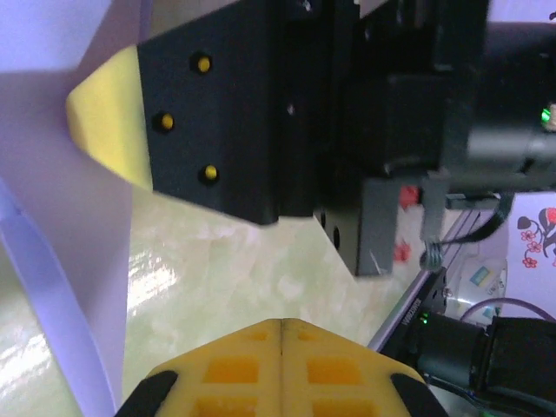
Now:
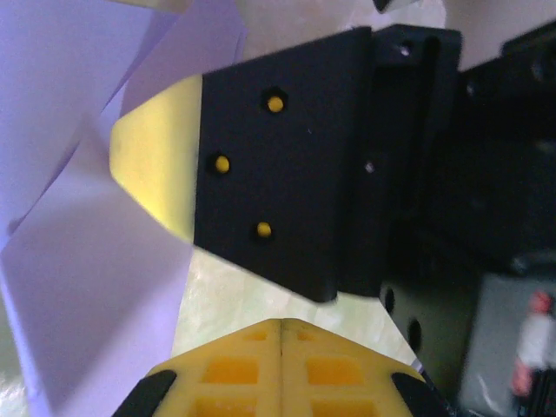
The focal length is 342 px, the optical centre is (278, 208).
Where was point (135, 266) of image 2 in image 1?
[110, 231]
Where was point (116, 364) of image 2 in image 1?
[95, 317]
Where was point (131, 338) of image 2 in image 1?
[108, 295]
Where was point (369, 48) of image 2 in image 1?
moved
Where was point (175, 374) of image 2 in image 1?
on the gripper
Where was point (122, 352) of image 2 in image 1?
[101, 307]
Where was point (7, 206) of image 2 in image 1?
out of view
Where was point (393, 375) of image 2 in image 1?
on the gripper
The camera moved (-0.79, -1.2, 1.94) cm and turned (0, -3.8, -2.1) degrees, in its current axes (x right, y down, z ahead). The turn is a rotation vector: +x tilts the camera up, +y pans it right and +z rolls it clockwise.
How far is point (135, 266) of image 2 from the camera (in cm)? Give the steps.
In image 1: (110, 231)
Lens distortion: small
Corrected for the turn = (110, 231) rotated by (0, 3.8, 2.1) degrees = (137, 225)
Disparity in y = 225 - 266 = -41 px
Pixels from centre = 225 - 208 = 17 px
Depth = (focal length * move down - pixels from centre * move ahead) / disparity = (342 * (-1.2) - 17 * 1.94) / (-41) = (-410.4 - 32.98) / (-41) = -443.38 / (-41) = 10.8 cm
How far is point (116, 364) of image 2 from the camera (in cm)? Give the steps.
In image 1: (95, 317)
Lens distortion: small
Corrected for the turn = (95, 317) rotated by (0, 3.8, 2.1) degrees = (120, 307)
Disparity in y = 307 - 364 = -57 px
Pixels from centre = 307 - 208 = 99 px
Depth = (focal length * move down - pixels from centre * move ahead) / disparity = (342 * (-1.2) - 99 * 1.94) / (-57) = (-410.4 - 192.06) / (-57) = -602.46 / (-57) = 10.6 cm
